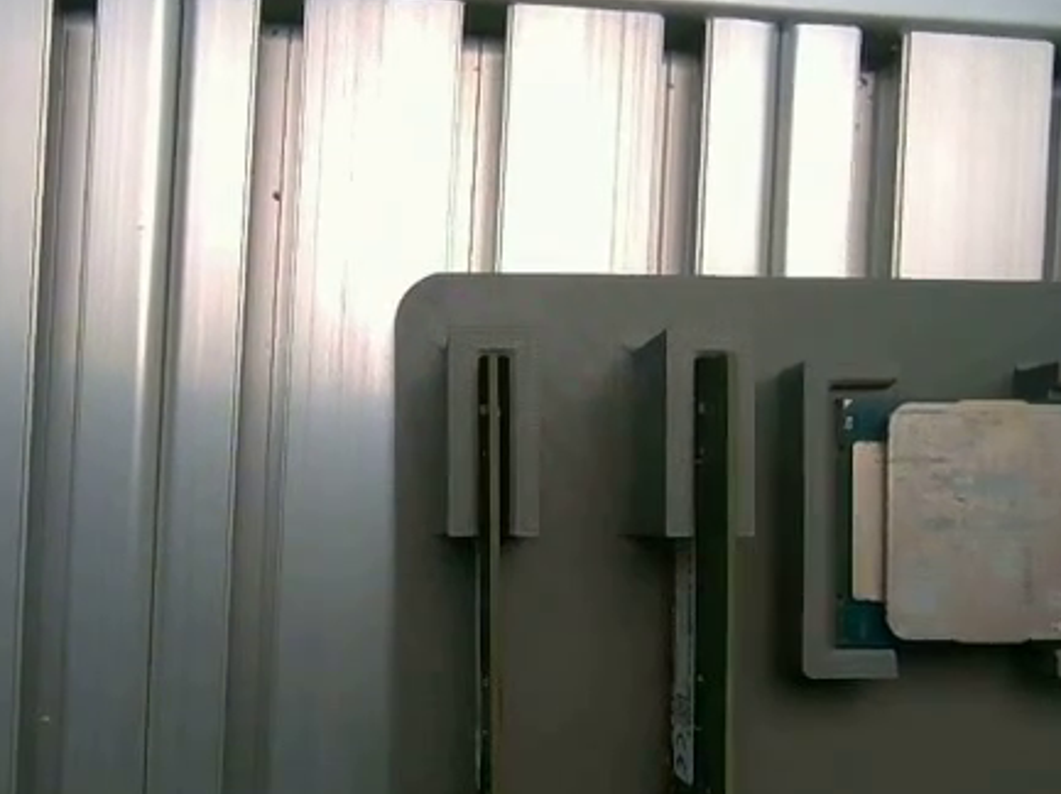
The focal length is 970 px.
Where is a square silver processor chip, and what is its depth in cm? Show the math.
Location: (993, 479)
Edge pixels: (997, 403), (997, 640)
Apparent span = 640 - 403 = 237 px
Actual span ≈ 4.2 cm
Distance = focal length · actual span / apparent span = 970 · 4.2 / 237 = 17.2 cm
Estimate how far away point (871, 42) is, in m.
0.193
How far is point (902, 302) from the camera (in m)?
0.185
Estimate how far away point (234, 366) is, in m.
0.187
